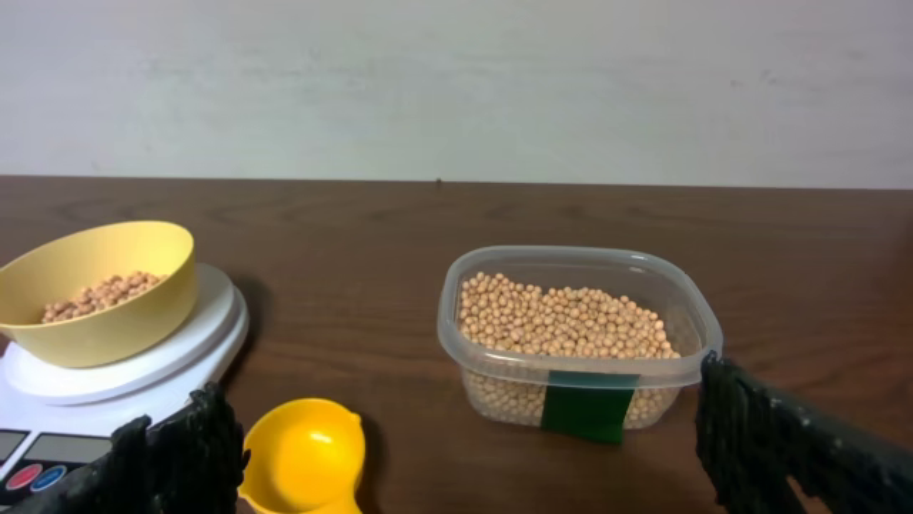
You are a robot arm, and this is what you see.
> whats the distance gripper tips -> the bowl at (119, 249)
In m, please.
0.351 meters
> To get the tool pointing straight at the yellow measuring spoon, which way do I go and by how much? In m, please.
left 0.082 meters, then down 0.129 meters
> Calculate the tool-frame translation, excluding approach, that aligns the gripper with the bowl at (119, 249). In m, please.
left 0.249 meters, then down 0.067 meters
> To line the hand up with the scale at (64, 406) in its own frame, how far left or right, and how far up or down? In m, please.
left 0.236 meters, then down 0.128 meters
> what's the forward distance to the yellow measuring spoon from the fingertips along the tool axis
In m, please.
0.118 meters
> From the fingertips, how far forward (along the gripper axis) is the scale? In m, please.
0.141 meters
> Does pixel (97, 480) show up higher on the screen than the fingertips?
no
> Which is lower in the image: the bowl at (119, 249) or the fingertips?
the fingertips
